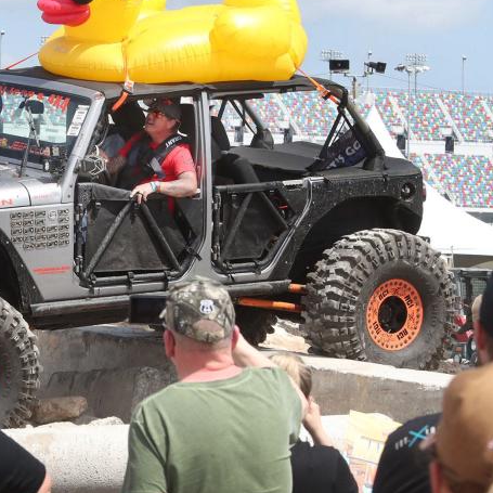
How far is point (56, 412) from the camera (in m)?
17.778
